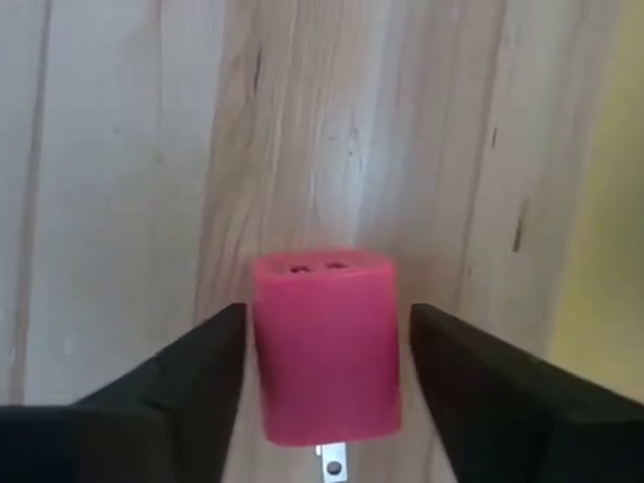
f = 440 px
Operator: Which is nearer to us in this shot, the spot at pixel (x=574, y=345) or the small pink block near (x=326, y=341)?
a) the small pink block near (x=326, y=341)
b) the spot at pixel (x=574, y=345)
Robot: a) the small pink block near (x=326, y=341)
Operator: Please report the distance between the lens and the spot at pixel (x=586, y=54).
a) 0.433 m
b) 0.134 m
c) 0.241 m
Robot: b) 0.134 m
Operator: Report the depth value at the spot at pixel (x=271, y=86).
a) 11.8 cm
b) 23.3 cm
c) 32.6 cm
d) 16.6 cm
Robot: a) 11.8 cm
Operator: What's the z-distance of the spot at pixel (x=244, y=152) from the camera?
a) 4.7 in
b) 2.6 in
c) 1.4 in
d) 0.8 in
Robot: a) 4.7 in
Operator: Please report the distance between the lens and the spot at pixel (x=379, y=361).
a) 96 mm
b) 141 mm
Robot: a) 96 mm
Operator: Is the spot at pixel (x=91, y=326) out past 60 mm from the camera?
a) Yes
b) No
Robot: a) Yes
